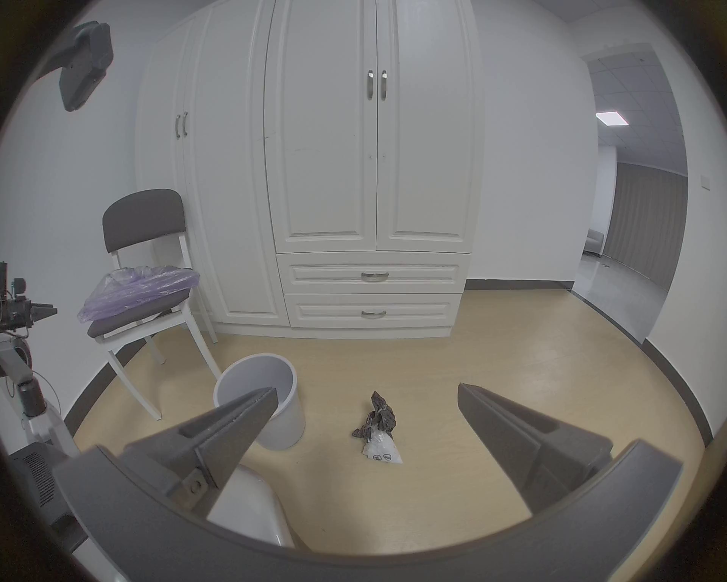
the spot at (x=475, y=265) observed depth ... 133.6 cm.
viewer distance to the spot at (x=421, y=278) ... 79.4 cm.
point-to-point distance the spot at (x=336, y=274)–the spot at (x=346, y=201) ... 28.7 cm.
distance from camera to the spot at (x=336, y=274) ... 78.8 cm.
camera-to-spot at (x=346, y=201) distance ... 65.9 cm.
